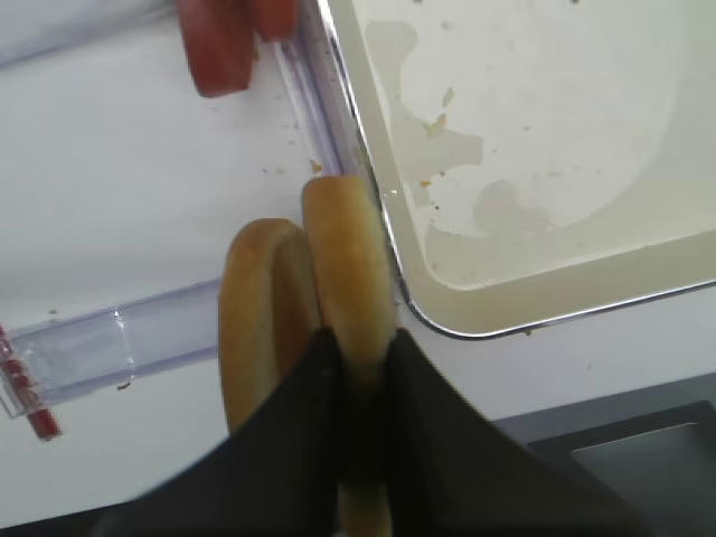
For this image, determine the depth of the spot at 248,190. 223 millimetres
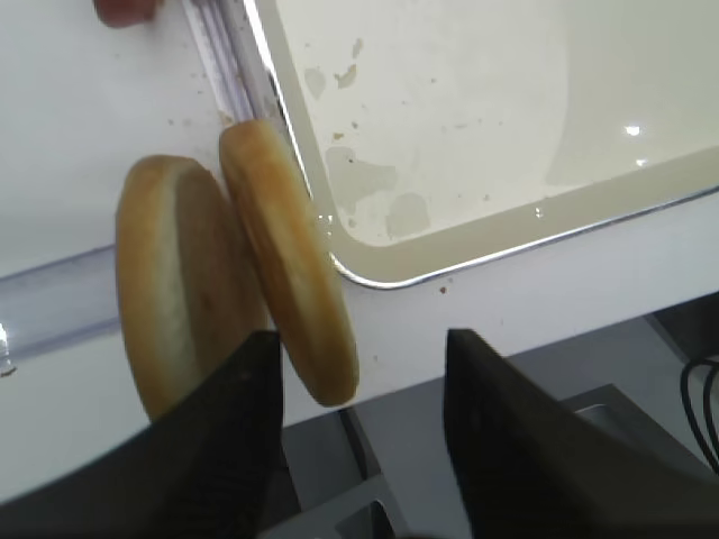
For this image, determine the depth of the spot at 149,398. 135 millimetres
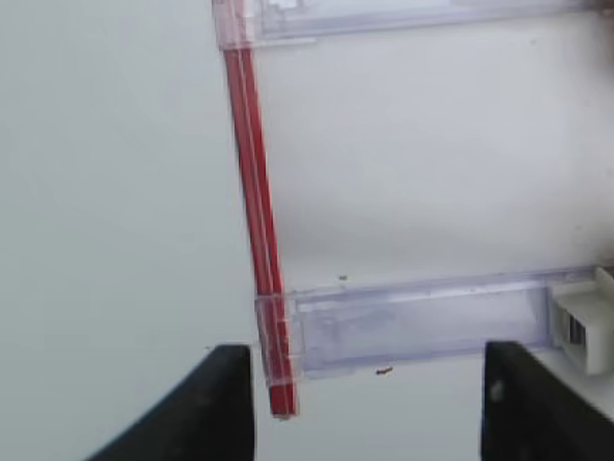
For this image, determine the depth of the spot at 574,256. 280 millimetres
